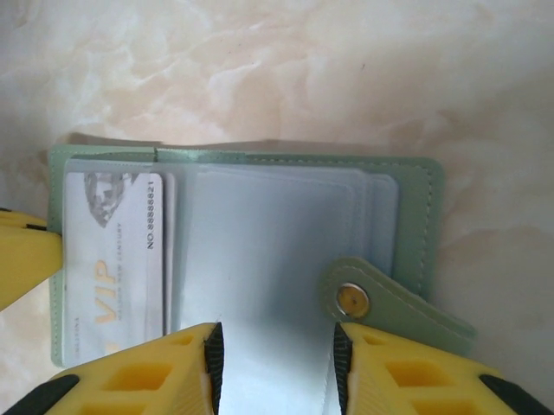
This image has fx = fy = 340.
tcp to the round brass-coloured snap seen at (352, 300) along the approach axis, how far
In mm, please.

The round brass-coloured snap seen at (352, 300) is 7 mm ahead.

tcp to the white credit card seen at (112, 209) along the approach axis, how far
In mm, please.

The white credit card seen at (112, 209) is 52 mm ahead.

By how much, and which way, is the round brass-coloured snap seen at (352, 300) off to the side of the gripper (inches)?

I'd say 0.8 in to the right.

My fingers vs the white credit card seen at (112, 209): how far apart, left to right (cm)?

Probably 6.5 cm to the left.

